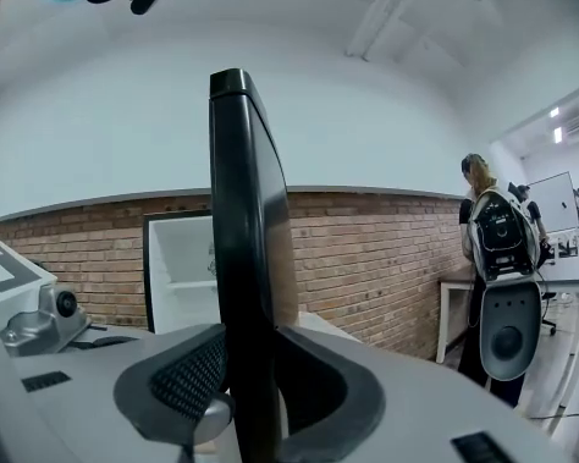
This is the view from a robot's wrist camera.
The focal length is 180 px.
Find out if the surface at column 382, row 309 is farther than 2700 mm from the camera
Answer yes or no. No
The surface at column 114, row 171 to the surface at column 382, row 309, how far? That's roughly 1774 mm.
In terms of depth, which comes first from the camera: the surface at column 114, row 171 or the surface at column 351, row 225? Closer: the surface at column 114, row 171
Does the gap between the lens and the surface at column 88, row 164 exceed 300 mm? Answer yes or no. Yes
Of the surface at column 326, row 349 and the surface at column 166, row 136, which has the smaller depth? I'd say the surface at column 326, row 349.
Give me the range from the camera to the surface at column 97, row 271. Around 649 mm.
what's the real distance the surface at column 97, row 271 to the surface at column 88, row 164 My estimate is 607 mm.
